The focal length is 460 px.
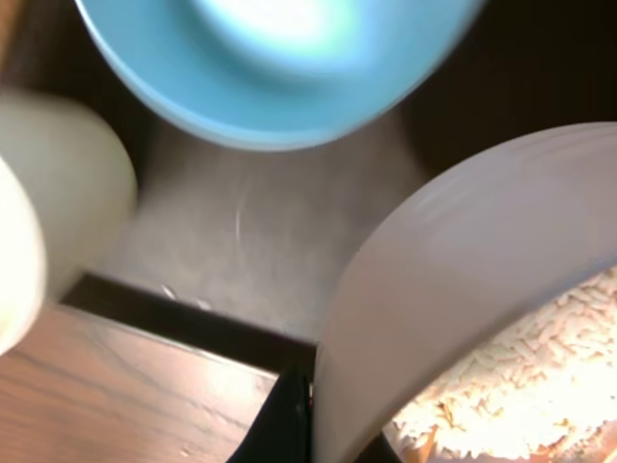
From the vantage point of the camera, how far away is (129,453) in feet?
0.775

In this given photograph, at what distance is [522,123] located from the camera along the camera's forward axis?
0.571ft

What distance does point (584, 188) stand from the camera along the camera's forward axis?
6.8 cm

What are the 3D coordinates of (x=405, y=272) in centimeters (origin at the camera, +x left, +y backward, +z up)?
(-1.7, -8.2, -0.7)

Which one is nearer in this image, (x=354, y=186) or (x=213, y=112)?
(x=213, y=112)

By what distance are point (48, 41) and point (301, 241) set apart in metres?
0.124

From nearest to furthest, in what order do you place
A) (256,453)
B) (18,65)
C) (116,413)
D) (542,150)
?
(256,453) → (542,150) → (18,65) → (116,413)

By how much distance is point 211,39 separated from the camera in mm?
163

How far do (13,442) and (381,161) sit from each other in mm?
238

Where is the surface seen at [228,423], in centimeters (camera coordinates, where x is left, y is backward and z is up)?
(4.0, -22.8, -9.7)

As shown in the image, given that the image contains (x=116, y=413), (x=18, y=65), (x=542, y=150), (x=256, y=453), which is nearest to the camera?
(x=256, y=453)

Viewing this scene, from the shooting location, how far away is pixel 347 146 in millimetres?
180

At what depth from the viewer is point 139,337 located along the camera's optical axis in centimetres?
21.4

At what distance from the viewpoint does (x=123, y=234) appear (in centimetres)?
19.5

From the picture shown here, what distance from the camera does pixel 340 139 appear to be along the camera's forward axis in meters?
0.179

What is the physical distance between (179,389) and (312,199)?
0.117m

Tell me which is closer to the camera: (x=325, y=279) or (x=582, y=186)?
(x=582, y=186)

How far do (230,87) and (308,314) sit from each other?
0.338 feet

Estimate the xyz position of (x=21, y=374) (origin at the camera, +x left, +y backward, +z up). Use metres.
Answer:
(0.142, -0.224, -0.071)

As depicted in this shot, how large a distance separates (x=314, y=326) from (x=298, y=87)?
4.11 inches

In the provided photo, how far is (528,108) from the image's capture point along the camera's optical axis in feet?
0.565

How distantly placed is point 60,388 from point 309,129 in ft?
0.618

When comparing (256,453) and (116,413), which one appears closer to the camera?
(256,453)
